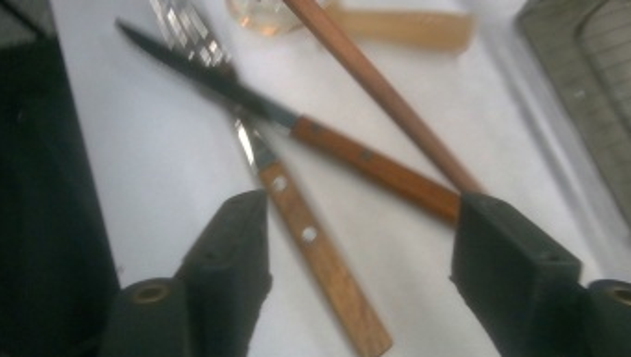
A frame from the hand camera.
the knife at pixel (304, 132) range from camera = 19.4 cm.
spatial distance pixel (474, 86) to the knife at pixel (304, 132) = 9.9 cm.
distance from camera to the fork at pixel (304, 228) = 18.1 cm.
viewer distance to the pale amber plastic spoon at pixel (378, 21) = 21.2 cm.
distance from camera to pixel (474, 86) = 21.8 cm.
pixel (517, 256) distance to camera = 7.4 cm.
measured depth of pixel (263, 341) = 17.7 cm.
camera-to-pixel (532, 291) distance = 6.8 cm.
